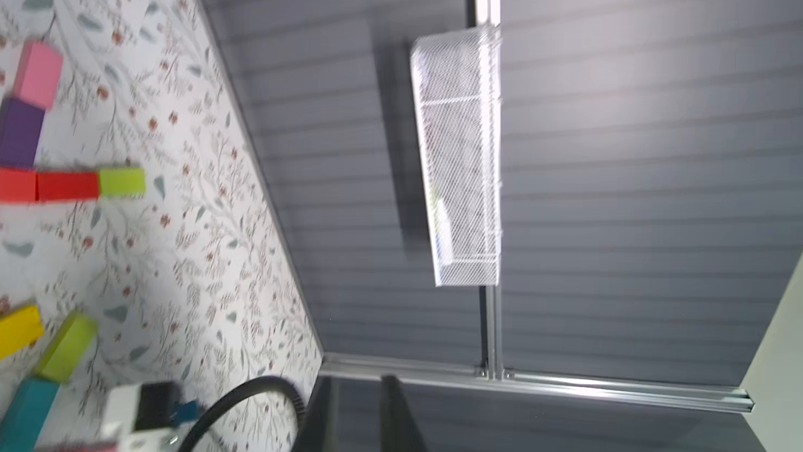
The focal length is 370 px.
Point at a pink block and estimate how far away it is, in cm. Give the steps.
Position in the image: (39, 69)
Edge pixels: (31, 104), (45, 44)
Size in the image = sqrt((45 - 31)^2 + (104 - 44)^2) = 62 px
Physical size: about 6.1 cm
Distance = focal length * physical size / size in the image = 370 * 6.1 / 62 = 36.4 cm
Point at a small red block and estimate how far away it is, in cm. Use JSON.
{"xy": [61, 186], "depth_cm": 37.2}
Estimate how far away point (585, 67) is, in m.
0.550
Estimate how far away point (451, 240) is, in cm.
64.0
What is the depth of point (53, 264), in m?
0.375
